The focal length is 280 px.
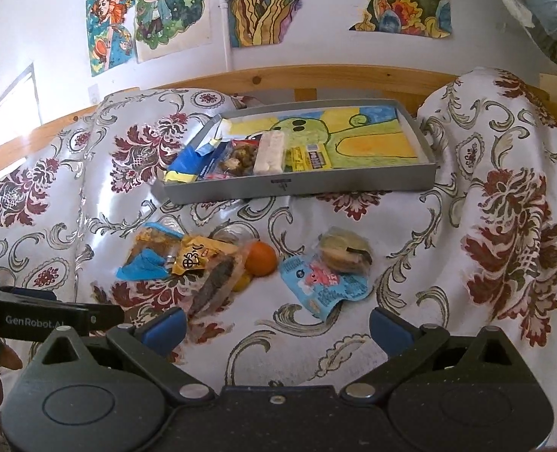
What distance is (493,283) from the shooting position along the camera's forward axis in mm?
178

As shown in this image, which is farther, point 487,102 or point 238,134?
point 238,134

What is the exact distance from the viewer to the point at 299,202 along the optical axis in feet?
1.108

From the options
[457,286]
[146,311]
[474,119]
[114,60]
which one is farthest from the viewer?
[114,60]

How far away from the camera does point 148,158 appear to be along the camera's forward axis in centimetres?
42.8

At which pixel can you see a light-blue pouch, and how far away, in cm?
(320, 283), 24.9 cm

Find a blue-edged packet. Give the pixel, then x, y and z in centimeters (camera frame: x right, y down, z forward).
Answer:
[148, 255], at (-15.1, 3.3, 30.4)

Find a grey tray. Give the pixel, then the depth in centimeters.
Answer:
(298, 183), 32.2 centimeters

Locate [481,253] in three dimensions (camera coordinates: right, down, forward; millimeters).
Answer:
(171, 21, 193)

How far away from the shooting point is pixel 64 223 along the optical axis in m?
0.350

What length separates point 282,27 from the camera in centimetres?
54.4

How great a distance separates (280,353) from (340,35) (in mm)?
634

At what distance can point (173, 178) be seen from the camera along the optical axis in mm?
377

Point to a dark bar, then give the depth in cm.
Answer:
[214,283], 26.1 cm

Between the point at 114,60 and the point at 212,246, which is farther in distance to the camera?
the point at 114,60

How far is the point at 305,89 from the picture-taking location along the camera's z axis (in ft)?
1.819

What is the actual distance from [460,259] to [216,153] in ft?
1.212

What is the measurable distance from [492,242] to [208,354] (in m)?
0.258

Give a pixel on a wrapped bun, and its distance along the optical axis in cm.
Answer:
[345, 249], 25.8 cm

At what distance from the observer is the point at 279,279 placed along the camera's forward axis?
0.914ft

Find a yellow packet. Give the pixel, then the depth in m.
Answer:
(199, 257), 0.308 m

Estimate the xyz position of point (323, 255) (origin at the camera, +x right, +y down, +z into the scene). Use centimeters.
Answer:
(4.2, 2.8, 26.6)

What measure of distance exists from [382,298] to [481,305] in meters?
0.089
